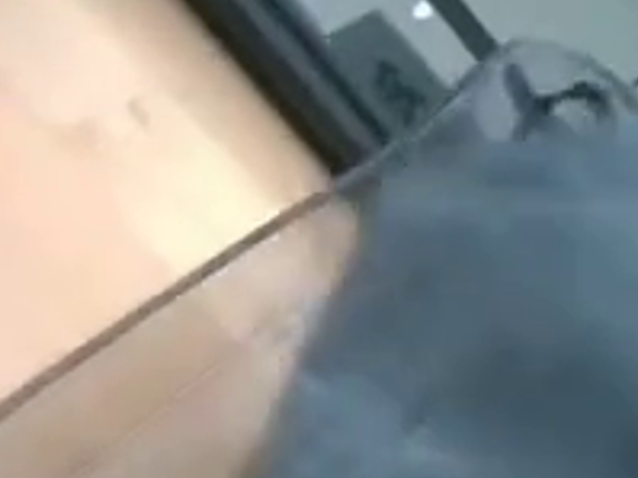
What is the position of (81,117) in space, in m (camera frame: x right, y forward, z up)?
(-0.061, 0.311, 0.032)

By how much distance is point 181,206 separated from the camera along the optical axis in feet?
1.022

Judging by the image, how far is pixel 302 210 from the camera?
317mm

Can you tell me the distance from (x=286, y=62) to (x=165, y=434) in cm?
12.5

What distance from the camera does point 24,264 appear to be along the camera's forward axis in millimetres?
284

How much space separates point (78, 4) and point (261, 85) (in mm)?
54

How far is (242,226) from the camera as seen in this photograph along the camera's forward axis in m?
0.316

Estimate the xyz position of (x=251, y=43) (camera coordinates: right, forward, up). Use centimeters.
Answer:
(-1.8, 34.1, 5.9)

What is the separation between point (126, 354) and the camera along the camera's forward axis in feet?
0.929

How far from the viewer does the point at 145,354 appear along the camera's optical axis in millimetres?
285

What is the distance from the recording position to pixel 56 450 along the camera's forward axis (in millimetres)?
263

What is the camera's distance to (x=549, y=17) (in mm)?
1908

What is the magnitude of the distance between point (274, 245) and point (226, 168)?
1.05 inches

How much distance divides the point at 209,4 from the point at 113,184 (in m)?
0.071

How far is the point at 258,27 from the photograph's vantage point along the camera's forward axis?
0.340m

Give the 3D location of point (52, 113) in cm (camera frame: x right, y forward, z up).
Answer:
(-6.7, 30.8, 3.2)
